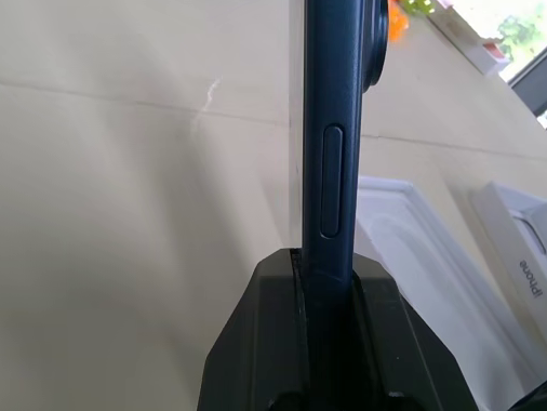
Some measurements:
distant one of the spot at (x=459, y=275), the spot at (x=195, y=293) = the spot at (x=459, y=275)
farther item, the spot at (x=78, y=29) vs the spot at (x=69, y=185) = the spot at (x=78, y=29)
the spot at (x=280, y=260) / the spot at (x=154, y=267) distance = 10 cm
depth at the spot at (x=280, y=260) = 8 cm
